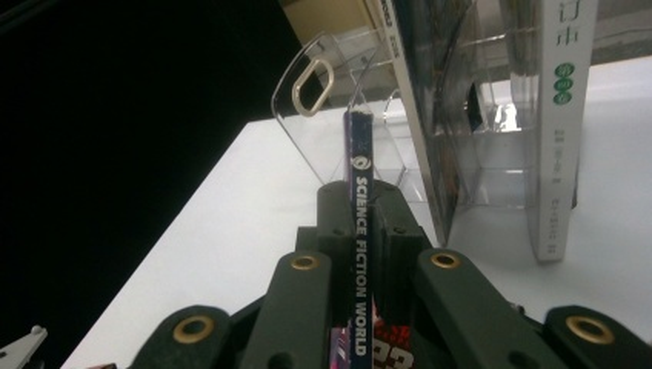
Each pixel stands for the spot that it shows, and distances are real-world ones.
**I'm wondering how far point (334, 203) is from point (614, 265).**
about 23.4cm

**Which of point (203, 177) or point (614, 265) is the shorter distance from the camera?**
point (614, 265)

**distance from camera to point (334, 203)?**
about 9.6cm

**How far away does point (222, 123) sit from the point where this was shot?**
about 158.4cm

